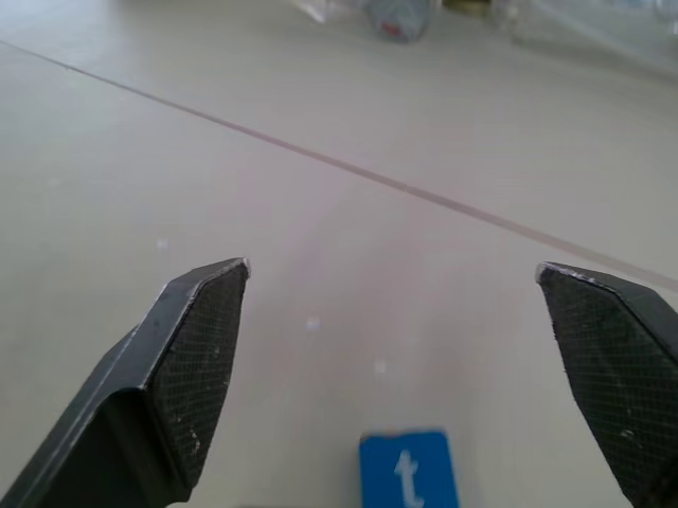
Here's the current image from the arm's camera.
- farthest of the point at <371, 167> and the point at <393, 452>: the point at <371, 167>
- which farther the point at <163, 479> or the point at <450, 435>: the point at <450, 435>
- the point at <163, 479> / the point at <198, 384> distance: 1.5 centimeters
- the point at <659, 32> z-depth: 28.6 centimeters
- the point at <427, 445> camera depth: 13.1 centimeters
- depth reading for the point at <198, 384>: 7.1 centimeters
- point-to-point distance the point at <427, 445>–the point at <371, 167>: 16.5 centimeters
